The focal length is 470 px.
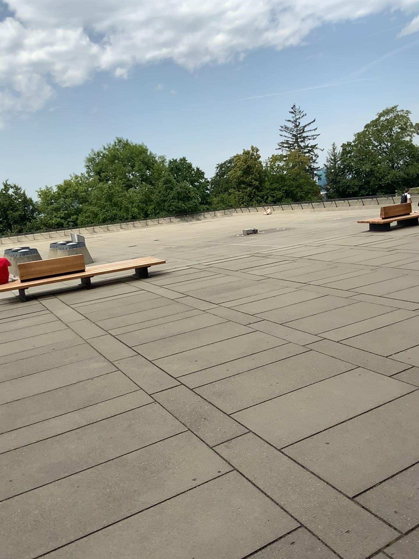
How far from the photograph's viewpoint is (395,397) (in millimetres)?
4250

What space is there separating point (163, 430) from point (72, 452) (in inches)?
31.0

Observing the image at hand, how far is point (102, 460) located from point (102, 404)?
3.57 feet

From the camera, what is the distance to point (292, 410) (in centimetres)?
423

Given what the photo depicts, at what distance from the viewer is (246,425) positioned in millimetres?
4043

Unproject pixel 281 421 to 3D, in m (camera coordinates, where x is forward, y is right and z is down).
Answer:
(4.04, 0.62, 1.25)

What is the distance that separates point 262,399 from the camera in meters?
4.55

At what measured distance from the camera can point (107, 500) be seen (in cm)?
323

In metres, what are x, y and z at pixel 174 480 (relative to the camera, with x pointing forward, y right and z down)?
(3.37, -0.26, 1.47)

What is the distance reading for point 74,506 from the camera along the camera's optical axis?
3203mm

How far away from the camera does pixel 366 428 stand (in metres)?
3.75

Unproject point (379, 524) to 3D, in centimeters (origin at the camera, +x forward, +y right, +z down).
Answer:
(273, 100, 145)

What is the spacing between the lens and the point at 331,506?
291 cm

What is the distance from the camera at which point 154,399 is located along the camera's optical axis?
15.7ft
